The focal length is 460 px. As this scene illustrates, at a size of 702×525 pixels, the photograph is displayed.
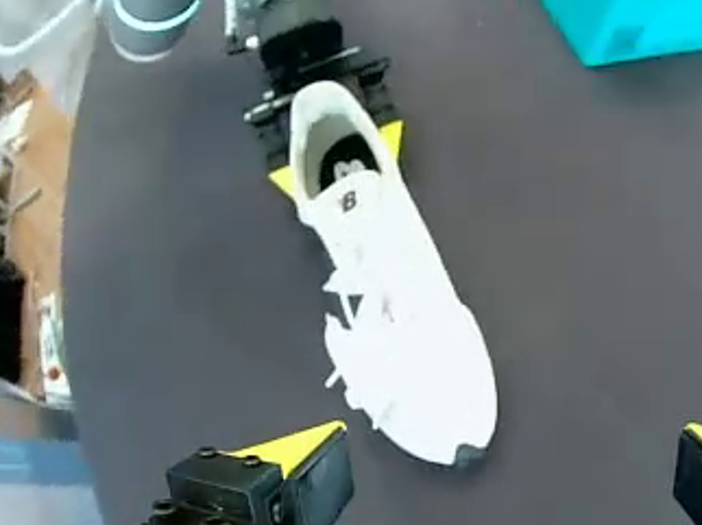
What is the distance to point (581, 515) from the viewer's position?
28.8cm

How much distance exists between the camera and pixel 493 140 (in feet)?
1.347

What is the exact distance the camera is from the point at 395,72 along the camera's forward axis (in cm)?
46.3

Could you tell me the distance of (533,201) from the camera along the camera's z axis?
1.254 feet

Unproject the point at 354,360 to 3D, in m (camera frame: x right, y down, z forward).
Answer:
(0.000, 0.066, 0.312)

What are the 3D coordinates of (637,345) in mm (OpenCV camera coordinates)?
(232, 71, 320)

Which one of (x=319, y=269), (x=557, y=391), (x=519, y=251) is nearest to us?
(x=557, y=391)

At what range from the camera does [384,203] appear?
309 mm

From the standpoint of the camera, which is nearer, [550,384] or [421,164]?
[550,384]

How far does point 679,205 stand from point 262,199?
0.403 meters

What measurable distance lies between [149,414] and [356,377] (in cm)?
23.0

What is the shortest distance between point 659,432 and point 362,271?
270 millimetres

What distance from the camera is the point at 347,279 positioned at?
0.308 metres

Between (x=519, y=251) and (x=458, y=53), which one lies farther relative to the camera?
(x=458, y=53)

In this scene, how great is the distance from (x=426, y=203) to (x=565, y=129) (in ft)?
0.524

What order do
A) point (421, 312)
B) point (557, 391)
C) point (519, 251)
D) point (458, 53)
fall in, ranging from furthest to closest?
point (458, 53)
point (519, 251)
point (557, 391)
point (421, 312)

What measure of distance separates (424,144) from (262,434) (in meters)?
0.298

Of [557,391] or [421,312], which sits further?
[557,391]

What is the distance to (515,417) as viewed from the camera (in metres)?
0.327

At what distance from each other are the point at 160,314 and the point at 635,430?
44.1cm

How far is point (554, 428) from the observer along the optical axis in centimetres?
31.6

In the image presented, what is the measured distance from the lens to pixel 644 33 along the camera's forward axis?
37.1 centimetres

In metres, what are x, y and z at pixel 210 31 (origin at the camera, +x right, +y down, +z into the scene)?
(-0.218, -0.303, 0.559)
